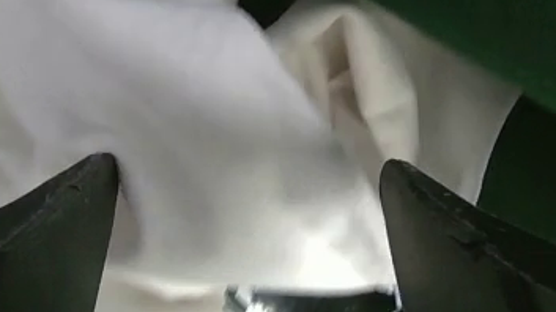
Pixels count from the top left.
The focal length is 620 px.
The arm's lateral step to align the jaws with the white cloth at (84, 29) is 4.2 cm left.
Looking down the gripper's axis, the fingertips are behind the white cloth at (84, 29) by 3.2 cm.
